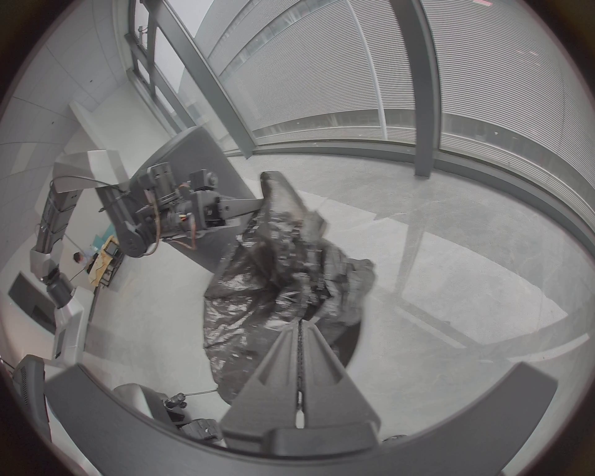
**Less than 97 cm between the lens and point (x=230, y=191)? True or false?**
True

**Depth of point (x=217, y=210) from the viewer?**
20.0 cm or so.

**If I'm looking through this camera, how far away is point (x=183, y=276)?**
74.2 cm from the camera.

